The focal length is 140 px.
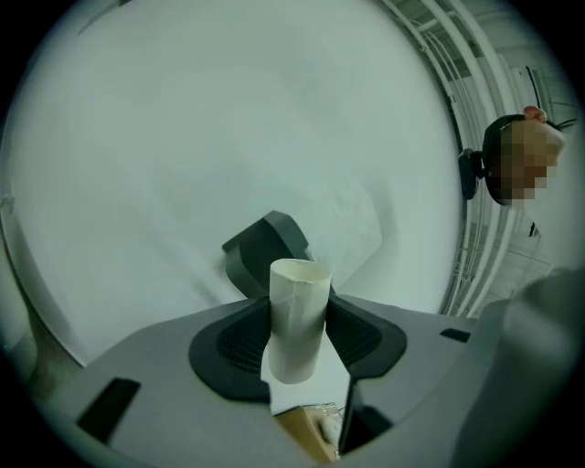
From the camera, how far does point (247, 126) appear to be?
16.9 cm

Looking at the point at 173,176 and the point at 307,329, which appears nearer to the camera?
the point at 307,329

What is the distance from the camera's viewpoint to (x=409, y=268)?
42.3 cm

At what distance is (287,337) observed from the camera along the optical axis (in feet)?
0.264

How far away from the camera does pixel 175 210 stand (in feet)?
0.535

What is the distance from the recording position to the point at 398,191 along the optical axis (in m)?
0.303

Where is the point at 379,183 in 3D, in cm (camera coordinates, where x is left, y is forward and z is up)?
(-19.5, 27.4, 11.2)

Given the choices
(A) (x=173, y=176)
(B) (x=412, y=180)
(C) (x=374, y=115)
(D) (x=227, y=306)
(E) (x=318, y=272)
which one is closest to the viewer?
(D) (x=227, y=306)

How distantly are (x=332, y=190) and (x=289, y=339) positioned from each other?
0.229 meters

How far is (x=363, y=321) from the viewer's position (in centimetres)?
5.4

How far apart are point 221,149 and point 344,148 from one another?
21.0 centimetres

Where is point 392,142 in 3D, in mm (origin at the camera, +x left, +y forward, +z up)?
(-248, 265, 227)

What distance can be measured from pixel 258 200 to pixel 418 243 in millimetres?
560

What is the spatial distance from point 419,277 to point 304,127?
744mm

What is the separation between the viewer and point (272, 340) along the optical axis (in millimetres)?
88

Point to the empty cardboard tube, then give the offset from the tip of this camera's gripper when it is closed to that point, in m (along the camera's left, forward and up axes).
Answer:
(298,311), offset (0.005, -0.034, 0.006)

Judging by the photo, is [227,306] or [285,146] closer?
[227,306]

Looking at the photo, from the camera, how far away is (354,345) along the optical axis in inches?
2.36
